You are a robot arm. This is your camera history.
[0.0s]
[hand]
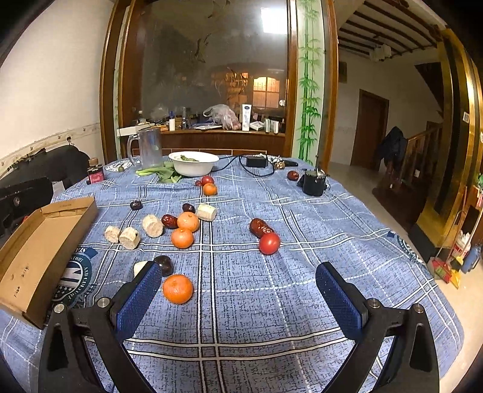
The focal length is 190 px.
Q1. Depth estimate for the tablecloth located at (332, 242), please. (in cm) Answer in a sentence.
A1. Measured from the camera, the tablecloth located at (332, 242) is 27.7 cm away.

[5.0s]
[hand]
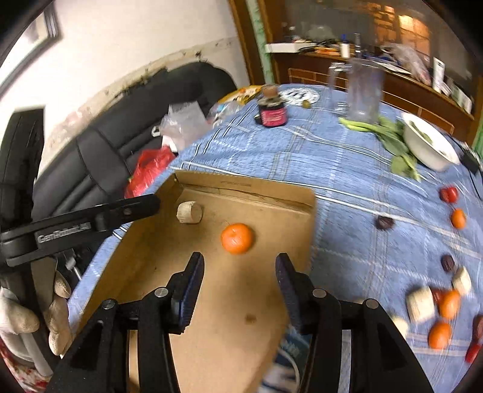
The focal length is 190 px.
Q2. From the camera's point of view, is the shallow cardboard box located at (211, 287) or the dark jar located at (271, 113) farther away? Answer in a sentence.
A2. In this photo, of the dark jar located at (271, 113) and the shallow cardboard box located at (211, 287), the more distant one is the dark jar.

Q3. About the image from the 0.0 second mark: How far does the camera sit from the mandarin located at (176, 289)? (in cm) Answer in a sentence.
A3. The distance from the camera to the mandarin located at (176, 289) is 17.5 cm.

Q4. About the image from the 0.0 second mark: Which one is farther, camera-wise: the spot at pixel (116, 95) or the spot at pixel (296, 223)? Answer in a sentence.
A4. Comparing the spot at pixel (296, 223) and the spot at pixel (116, 95), the more distant object is the spot at pixel (116, 95).

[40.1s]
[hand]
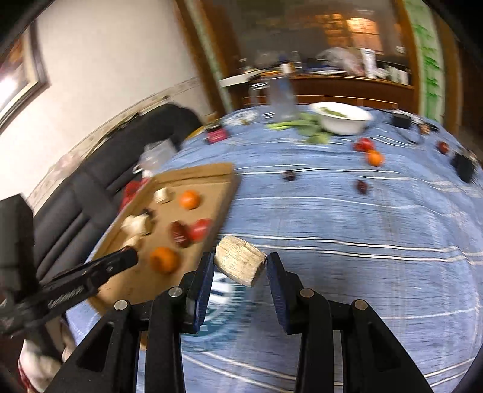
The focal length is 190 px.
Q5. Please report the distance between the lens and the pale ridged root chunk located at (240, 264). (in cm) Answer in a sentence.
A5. The pale ridged root chunk located at (240, 264) appears at a camera distance of 11.0 cm.

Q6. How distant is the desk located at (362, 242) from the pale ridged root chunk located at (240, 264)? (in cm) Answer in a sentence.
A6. The distance separating the pale ridged root chunk located at (240, 264) and the desk located at (362, 242) is roughly 16.5 cm.

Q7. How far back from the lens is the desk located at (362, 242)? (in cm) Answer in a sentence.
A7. The z-distance from the camera to the desk located at (362, 242) is 18.4 cm.

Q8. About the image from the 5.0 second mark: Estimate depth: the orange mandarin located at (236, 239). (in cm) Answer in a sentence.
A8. Judging by eye, the orange mandarin located at (236, 239) is 18.6 cm from the camera.

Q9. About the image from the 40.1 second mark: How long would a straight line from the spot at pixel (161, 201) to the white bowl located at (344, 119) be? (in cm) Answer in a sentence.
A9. The direct distance between the spot at pixel (161, 201) and the white bowl located at (344, 119) works out to 41.7 cm.

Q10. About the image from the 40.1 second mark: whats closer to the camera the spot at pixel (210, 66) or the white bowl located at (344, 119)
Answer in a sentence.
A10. Looking at the spot at pixel (210, 66) and the white bowl located at (344, 119), what sits nearer the lens is the white bowl located at (344, 119).

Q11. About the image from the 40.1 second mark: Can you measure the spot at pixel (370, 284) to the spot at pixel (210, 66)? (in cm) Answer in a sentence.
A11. As the crow flies, the spot at pixel (370, 284) to the spot at pixel (210, 66) is 168.8 cm.

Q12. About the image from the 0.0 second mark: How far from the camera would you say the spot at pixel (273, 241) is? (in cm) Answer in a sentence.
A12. The camera's distance to the spot at pixel (273, 241) comes out to 25.0 cm.

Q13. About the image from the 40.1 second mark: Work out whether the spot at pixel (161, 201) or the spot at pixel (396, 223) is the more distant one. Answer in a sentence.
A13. Of the spot at pixel (161, 201) and the spot at pixel (396, 223), the camera is farther from the spot at pixel (161, 201).

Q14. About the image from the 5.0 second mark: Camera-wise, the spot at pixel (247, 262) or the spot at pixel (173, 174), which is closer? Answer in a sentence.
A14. From the camera's viewpoint, the closer of the spot at pixel (247, 262) and the spot at pixel (173, 174) is the spot at pixel (247, 262).

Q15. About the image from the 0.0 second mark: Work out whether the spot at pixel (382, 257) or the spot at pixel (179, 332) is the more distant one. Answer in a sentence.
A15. Between the spot at pixel (382, 257) and the spot at pixel (179, 332), the one lying at greater depth is the spot at pixel (382, 257).

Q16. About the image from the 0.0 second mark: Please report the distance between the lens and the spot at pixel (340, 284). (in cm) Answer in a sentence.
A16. The camera sees the spot at pixel (340, 284) at a depth of 7.8 cm.

